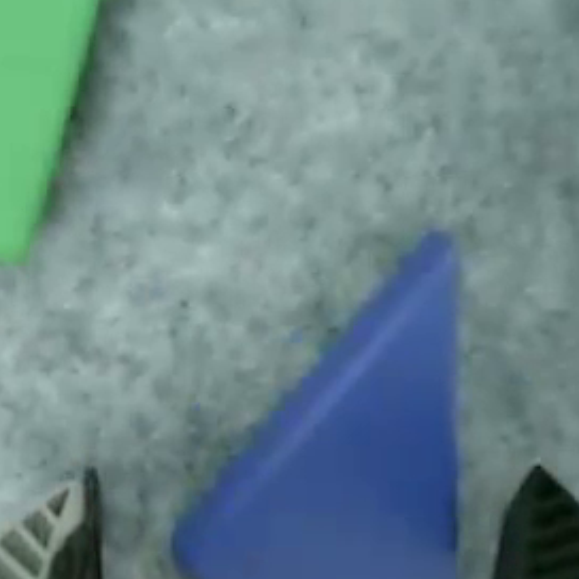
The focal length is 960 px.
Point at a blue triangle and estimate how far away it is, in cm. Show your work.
Position in the image: (324, 528)
Edge pixels: (218, 478), (456, 478)
Size in the image = 456 - 218 = 238 px
Physical size ≈ 3.1 cm
Distance = focal length · physical size / size in the image = 960 · 3.1 / 238 = 12.5 cm
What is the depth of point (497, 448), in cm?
12.8
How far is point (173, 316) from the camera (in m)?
0.11
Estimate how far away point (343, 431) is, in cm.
11.9
